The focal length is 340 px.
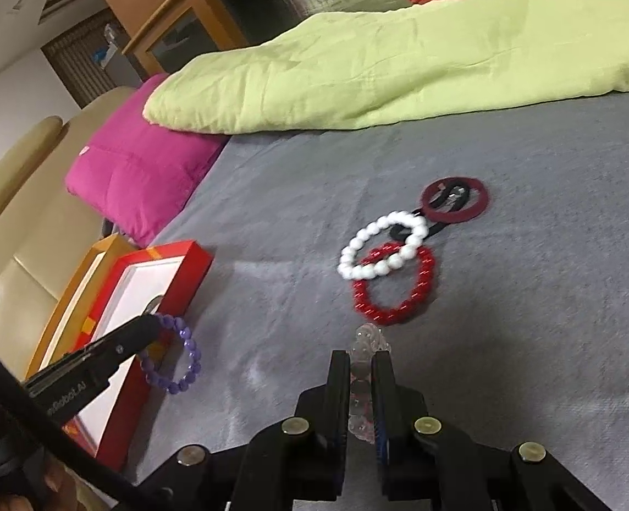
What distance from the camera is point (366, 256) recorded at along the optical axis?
0.250m

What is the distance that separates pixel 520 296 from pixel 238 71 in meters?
0.470

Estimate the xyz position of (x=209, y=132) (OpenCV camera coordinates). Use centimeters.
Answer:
(-17.7, -20.3, 51.5)

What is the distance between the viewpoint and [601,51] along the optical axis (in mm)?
201

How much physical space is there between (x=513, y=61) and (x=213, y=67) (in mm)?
458

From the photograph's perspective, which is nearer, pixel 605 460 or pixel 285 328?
pixel 605 460

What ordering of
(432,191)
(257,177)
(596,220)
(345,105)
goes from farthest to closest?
(257,177)
(345,105)
(432,191)
(596,220)

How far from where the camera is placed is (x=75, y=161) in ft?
1.988

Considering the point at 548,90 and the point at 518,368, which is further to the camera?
the point at 548,90

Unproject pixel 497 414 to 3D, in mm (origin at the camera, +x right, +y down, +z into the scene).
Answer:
(84, 75, 129)

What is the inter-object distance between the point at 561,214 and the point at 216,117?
47.3 centimetres

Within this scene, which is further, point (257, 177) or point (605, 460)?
point (257, 177)

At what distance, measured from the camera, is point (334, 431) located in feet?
0.237

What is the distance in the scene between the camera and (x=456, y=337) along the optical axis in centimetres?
16.8

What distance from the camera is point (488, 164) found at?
0.245 meters

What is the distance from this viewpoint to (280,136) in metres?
0.509

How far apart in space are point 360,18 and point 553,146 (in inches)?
19.43

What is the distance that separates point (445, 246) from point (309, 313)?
4.18 inches

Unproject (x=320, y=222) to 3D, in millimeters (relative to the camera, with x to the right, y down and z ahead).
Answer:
(6, -30, 312)

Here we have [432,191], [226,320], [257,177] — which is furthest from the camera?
[257,177]

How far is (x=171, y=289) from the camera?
0.316 metres

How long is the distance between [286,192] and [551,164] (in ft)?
0.911

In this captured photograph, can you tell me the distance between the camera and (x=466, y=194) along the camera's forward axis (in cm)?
22.2
